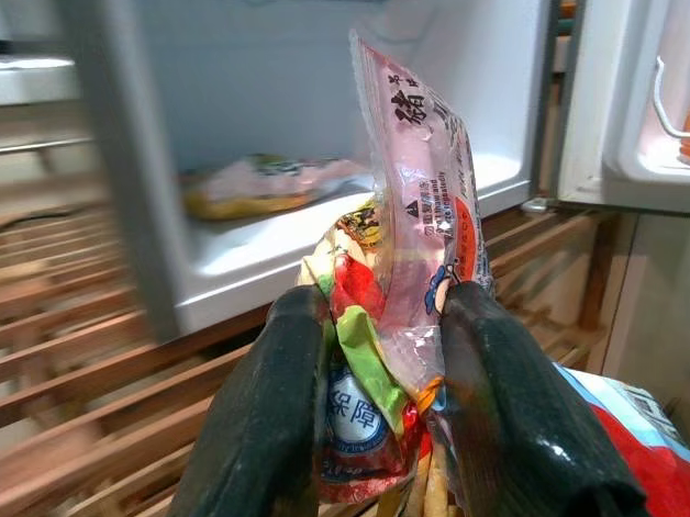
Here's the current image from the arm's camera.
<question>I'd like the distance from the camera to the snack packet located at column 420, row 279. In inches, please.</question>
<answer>roughly 3.7 inches</answer>
